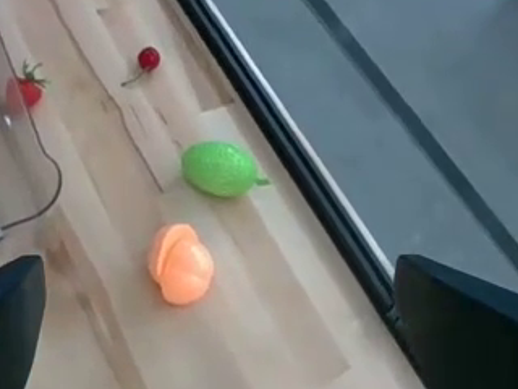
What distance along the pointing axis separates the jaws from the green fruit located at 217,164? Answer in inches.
13.7 inches.
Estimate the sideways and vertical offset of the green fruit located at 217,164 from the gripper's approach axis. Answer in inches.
0.7 inches right / 3.5 inches down.
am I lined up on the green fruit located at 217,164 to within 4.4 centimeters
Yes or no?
No.
